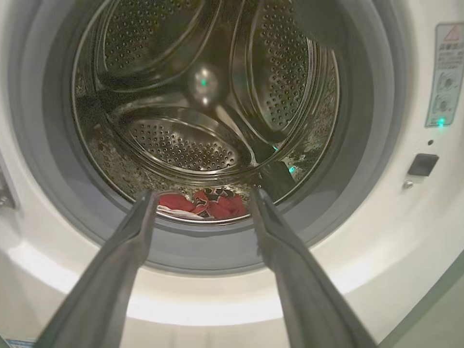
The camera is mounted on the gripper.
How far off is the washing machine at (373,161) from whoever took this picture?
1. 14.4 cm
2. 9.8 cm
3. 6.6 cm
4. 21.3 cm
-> 4
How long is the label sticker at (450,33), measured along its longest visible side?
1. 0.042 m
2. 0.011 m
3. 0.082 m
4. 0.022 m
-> 3
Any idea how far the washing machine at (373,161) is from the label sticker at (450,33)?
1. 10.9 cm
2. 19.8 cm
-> 1
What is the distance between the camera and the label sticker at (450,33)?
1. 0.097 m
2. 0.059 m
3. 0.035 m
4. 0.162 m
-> 4
